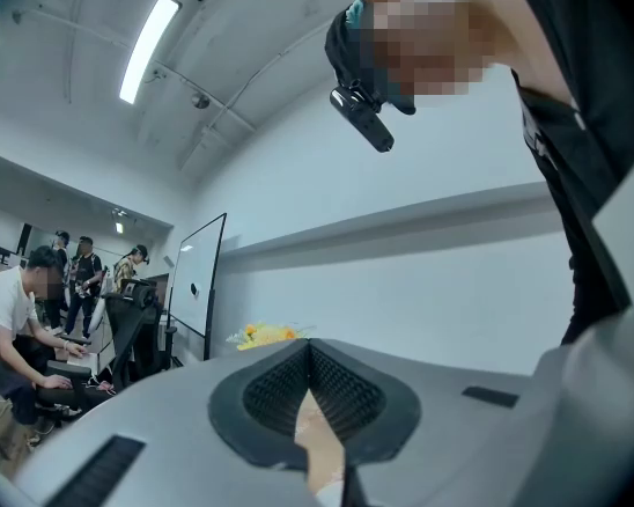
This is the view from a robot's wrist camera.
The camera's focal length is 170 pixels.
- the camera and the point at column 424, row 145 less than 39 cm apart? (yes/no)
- No
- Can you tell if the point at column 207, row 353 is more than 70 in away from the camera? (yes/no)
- No
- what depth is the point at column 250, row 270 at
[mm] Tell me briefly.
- The depth of the point at column 250, row 270 is 1326 mm.
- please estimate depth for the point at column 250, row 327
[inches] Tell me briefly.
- The distance between the lens and the point at column 250, row 327 is 15.8 in.
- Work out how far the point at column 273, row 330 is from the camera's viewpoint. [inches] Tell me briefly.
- The range from the camera to the point at column 273, row 330 is 13.4 in.
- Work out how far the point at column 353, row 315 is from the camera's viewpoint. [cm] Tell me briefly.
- From the viewpoint of this photo, the point at column 353, row 315 is 80.8 cm away.
